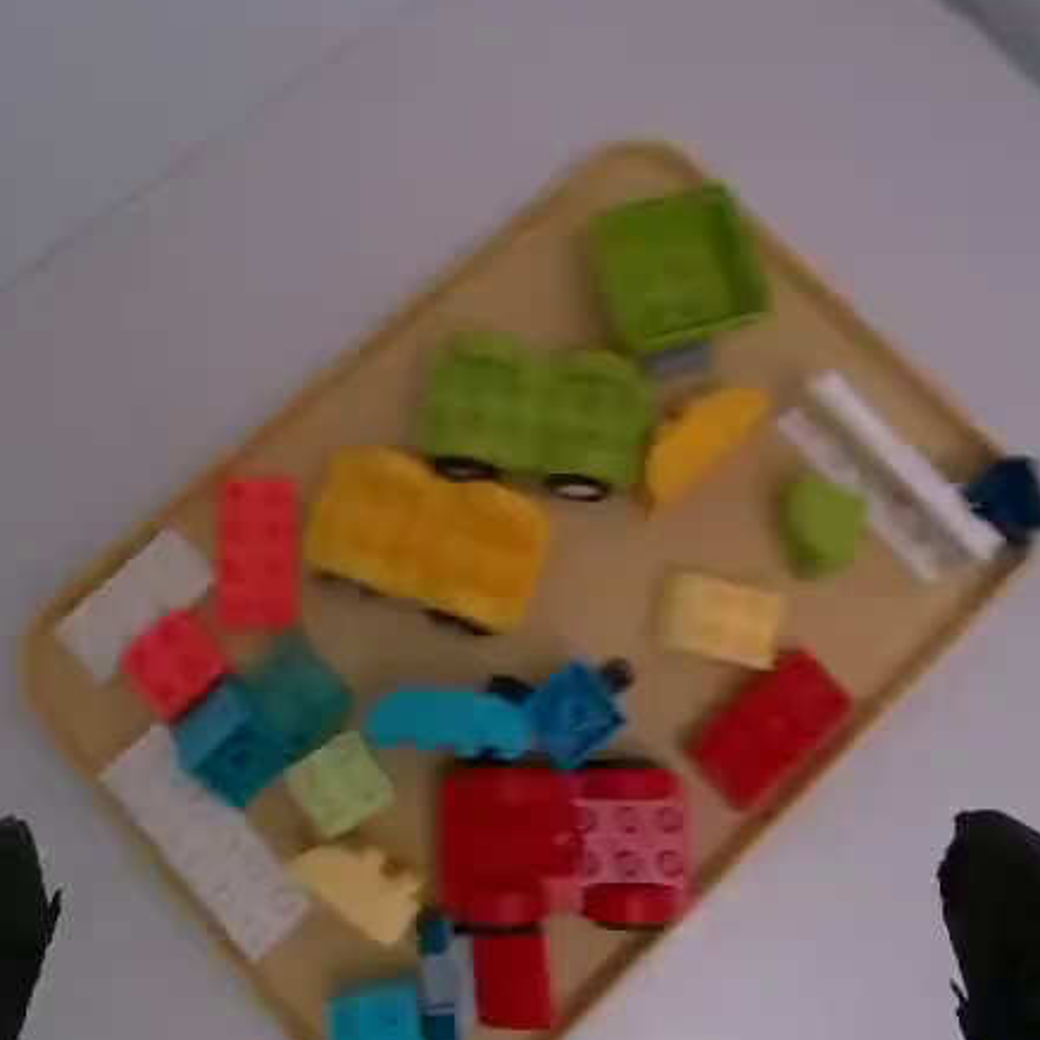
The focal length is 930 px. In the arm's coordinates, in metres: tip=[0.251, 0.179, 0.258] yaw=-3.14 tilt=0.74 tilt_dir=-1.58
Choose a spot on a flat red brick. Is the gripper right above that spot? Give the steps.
Flat red brick: pixel (255, 553)
Where the gripper would land: (492, 816)
Gap right in the image ≈ -0.099 m
Gap up in the image ≈ 0.106 m
Image right, in the arm's axes = (cos(yaw), sin(yaw)) = (cos(-3.14), sin(-3.14)) = (-1.000, -0.002)
Image up, in the arm's axes = (-sin(yaw), cos(yaw)) = (0.002, -1.000)
Move = gap right · image right + gap up · image up = -0.099 · (-1.000, -0.002) + 0.106 · (0.002, -1.000) = (0.099, -0.106) m
Goal = tip + move = (0.251, 0.179) + (0.099, -0.106) = (0.350, 0.073) m
Distance to move = √(0.099² + (-0.106)²) = 0.145 m
Lined up (within 0.02 m)? 0.145 ≥ 0.02, so no
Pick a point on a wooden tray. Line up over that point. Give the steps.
Wooden tray: pixel (105, 748)
Where the gripper would land: (492, 816)
Gap right in the image ≈ -0.158 m
Gap up in the image ≈ 0.026 m
Image right, in the arm's axes = (cos(yaw), sin(yaw)) = (cos(-3.14), sin(-3.14)) = (-1.000, -0.002)
Image up, in the arm's axes = (-sin(yaw), cos(yaw)) = (0.002, -1.000)
Move = gap right · image right + gap up · image up = -0.158 · (-1.000, -0.002) + 0.026 · (0.002, -1.000) = (0.158, -0.026) m
Goal = tip + move = (0.251, 0.179) + (0.158, -0.026) = (0.409, 0.153) m
Distance to move = √(0.158² + (-0.026)²) = 0.160 m
Lined up to begin with (within 0.02 m)? 0.160 ≥ 0.02, so no
